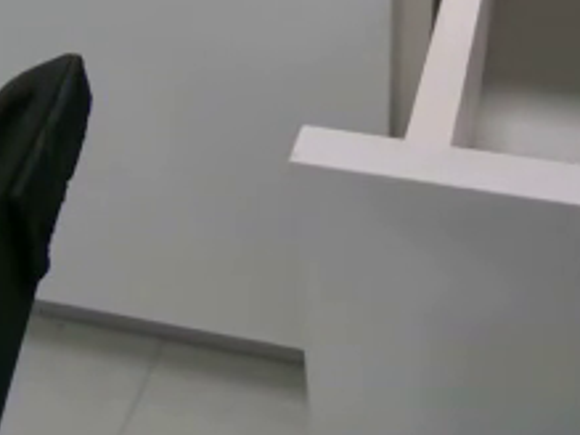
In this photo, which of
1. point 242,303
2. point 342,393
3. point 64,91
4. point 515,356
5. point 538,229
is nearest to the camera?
point 64,91

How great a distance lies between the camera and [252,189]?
0.604 metres

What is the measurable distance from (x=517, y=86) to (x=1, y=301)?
1.639ft

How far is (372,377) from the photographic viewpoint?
1.184 feet

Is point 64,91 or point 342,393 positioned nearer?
point 64,91

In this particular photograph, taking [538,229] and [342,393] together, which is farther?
[342,393]

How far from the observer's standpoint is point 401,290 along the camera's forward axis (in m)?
0.315

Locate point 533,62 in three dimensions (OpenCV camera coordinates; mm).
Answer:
(165, -105, 572)

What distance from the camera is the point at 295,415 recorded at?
77.0 cm

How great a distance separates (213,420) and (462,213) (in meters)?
0.539

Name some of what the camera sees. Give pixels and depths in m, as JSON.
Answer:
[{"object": "drawer", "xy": [576, 176], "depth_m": 0.268}]

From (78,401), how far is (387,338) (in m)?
0.525

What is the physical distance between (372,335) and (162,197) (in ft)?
1.074

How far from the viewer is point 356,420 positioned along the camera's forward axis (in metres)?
0.389

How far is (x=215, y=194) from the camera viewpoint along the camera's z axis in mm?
619

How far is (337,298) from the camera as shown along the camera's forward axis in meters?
0.328

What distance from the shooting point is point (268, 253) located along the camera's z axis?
2.128 feet

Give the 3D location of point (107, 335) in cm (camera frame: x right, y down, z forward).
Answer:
(-17.0, 10.8, 83.3)
